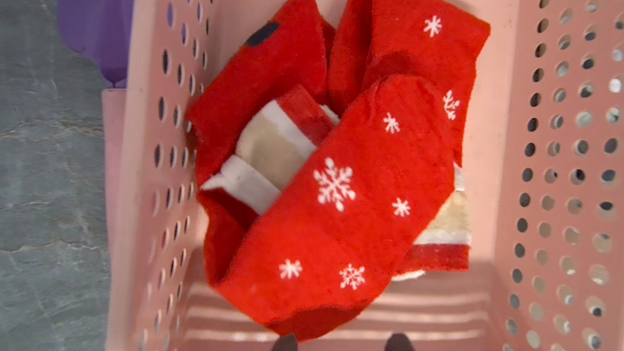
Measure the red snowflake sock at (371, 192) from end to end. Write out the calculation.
Physical size ≈ 14.1 cm
Edge pixels: (263, 324), (443, 105)
Size in the image = √((443 - 263)² + (324 - 105)²) = 283 px
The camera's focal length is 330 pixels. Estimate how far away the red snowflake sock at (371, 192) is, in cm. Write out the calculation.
Distance from the camera = focal length · physical size / size in the image = 330 · 14.1 / 283 = 16.4 cm
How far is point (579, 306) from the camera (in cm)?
16.9
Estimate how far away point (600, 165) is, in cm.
16.8
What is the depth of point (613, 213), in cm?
15.9
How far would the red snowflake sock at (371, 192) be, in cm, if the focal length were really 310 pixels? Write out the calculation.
Distance from the camera = focal length · physical size / size in the image = 310 · 14.1 / 283 = 15.4 cm
